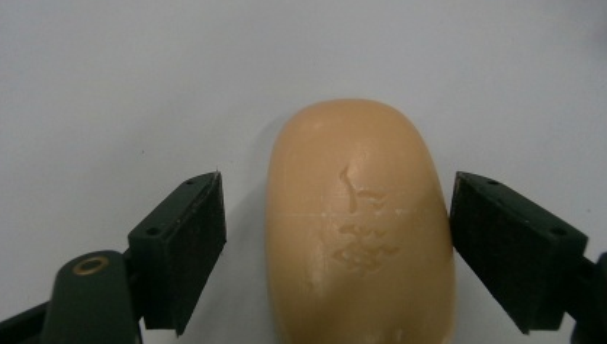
Operator: Which is farther from the spot the photo was taken from, the surface at x=500, y=180 or the surface at x=227, y=29?
Robot: the surface at x=227, y=29
Operator: The surface at x=402, y=106 further away than the surface at x=381, y=288? True or false?
Robot: true
Operator: From where this photo was taken, how far away is the surface at x=235, y=251 (millimetres)? A rough figure will do.
Robot: about 113 mm
Operator: please estimate depth for the surface at x=2, y=222
(Unit: millimetres) A rough figure will do.
Robot: about 117 mm
Operator: How far is the surface at x=286, y=299 away from the surface at x=2, y=222 (millimetres)? A rough figure will do.
Robot: about 113 mm
